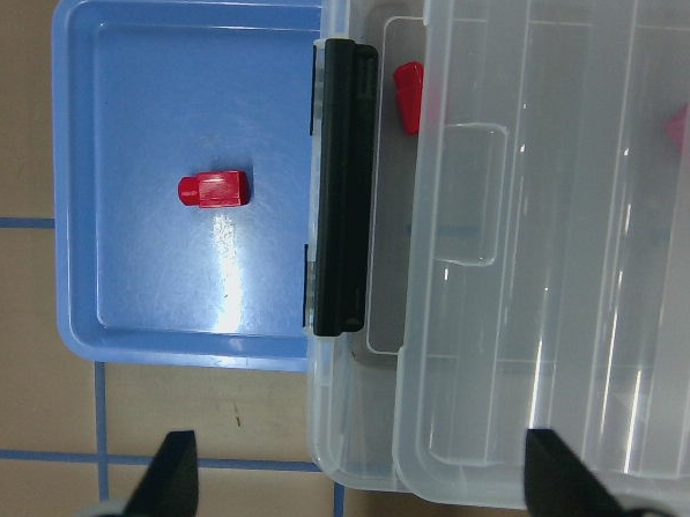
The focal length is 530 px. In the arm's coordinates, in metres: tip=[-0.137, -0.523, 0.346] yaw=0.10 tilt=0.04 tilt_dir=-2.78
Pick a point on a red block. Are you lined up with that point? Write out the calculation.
Red block: pixel (214, 189)
Where the gripper would land: (355, 300)
Gap right in the picture ≈ -0.121 m
Gap up in the picture ≈ 0.068 m
Picture right, in the arm's axes = (cos(yaw), sin(yaw)) = (cos(0.10), sin(0.10)) = (0.995, 0.100)
Picture up, in the arm's axes = (-sin(yaw), cos(yaw)) = (-0.100, 0.995)
Move = gap right * picture right + gap up * picture up = -0.121 * (0.995, 0.100) + 0.068 * (-0.100, 0.995) = (-0.127, 0.056) m
Goal = tip + move = (-0.137, -0.523) + (-0.127, 0.056) = (-0.264, -0.467) m
Length of the move = sqrt((-0.127)^2 + 0.056^2) = 0.139 m
Lined up (within 0.02 m)? 0.139 >= 0.02, so no
